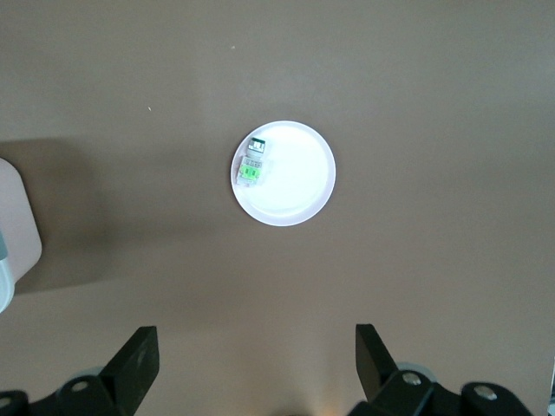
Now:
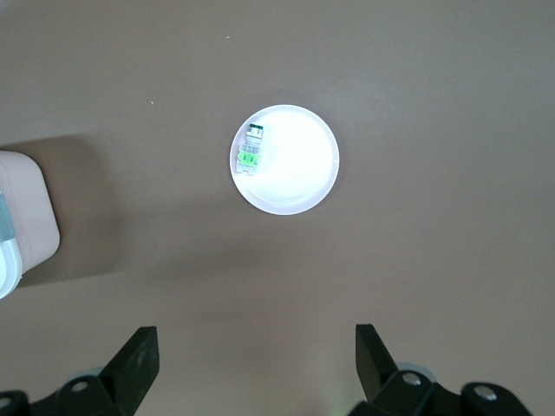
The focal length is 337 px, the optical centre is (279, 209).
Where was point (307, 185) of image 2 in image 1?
[304, 197]
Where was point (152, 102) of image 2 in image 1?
[149, 108]
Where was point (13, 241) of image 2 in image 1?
[5, 260]
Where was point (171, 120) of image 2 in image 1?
[169, 128]
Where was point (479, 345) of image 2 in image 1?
[442, 337]
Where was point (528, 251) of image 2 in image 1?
[487, 258]
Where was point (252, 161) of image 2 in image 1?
[254, 175]
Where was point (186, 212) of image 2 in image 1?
[182, 221]
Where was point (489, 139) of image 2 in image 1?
[465, 160]
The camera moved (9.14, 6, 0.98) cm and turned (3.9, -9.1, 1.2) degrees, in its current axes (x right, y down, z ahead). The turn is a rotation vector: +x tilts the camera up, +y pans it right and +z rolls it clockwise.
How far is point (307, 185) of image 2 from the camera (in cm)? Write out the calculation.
Same point in image 1: (304, 197)
Lens distortion: small
Corrected for the turn = (304, 197) rotated by (-3.9, 9.1, -1.2) degrees = (359, 219)
Parallax in x = 359 - 307 = 52 px
Pixels from centre = 359 - 279 = 80 px
Depth = (focal length * move right - pixels from centre * move ahead) / parallax = (337 * 9.14 - 80 * 0.98) / 52 = (3080.18 - 78.4) / 52 = 3001.78 / 52 = 57.7 cm
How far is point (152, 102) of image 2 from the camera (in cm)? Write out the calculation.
Same point in image 1: (149, 108)
Lens distortion: small
Corrected for the turn = (149, 108) rotated by (-3.9, 9.1, -1.2) degrees = (207, 139)
Parallax in x = 207 - 152 = 55 px
Pixels from centre = 207 - 279 = -72 px
Depth = (focal length * move right - pixels from centre * move ahead) / parallax = (337 * 9.14 - (-72) * 0.98) / 55 = (3080.18 - (-70.56)) / 55 = 3150.74 / 55 = 57.3 cm
